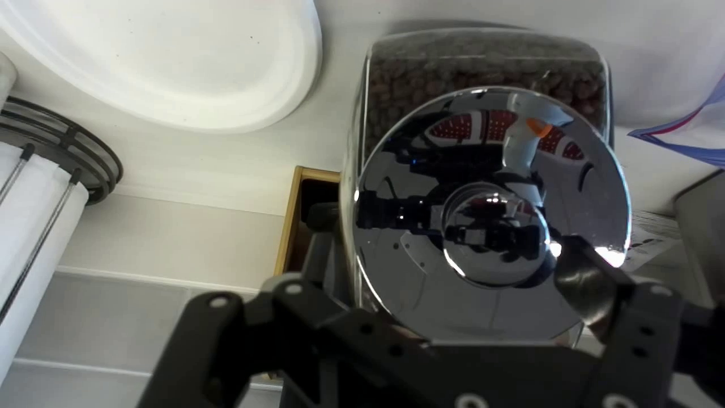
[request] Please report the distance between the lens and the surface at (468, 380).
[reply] about 7.5cm
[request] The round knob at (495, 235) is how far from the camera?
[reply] about 18.5cm
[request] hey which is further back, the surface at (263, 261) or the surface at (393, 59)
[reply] the surface at (263, 261)
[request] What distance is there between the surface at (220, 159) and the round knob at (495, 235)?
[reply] about 34.3cm
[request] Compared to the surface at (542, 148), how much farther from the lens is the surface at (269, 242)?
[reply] about 34.2cm
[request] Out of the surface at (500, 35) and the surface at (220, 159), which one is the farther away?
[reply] the surface at (220, 159)
